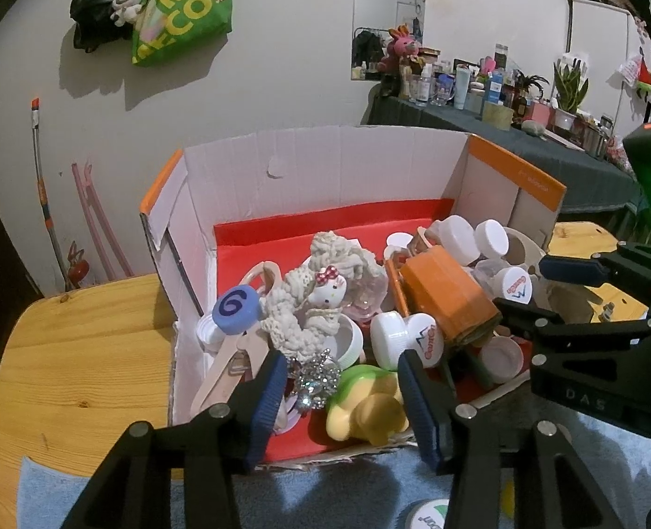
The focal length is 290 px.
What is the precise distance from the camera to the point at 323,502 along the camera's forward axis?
11.1 cm

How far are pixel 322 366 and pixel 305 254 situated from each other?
141mm

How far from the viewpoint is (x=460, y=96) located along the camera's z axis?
819 mm

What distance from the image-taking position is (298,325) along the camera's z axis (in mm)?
139

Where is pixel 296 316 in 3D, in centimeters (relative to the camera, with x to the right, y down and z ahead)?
(-1.5, 2.7, 14.5)

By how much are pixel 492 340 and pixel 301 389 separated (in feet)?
0.420

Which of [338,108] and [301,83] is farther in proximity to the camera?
[338,108]

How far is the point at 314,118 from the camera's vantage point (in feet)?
3.217

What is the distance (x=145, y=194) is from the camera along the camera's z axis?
951 millimetres

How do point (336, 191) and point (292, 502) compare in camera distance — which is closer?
point (292, 502)

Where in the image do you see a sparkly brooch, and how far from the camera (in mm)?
(315, 382), 126 mm

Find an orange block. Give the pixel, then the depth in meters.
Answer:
[439,287], 0.162 meters

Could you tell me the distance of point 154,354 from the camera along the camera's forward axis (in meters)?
0.187

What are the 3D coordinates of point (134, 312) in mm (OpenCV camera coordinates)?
(-177, 41, 219)

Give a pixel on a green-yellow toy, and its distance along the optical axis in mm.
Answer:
(364, 408), 112 mm

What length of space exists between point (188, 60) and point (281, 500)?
110.6cm

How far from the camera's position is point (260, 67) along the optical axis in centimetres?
80.5

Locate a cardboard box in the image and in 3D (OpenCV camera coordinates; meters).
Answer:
(341,170), at (0.014, -0.086, 0.251)

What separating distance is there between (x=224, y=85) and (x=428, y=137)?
2.877 ft

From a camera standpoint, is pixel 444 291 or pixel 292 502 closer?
pixel 292 502

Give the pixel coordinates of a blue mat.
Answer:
(318, 511)

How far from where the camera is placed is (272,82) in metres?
0.850

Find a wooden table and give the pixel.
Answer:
(84, 333)
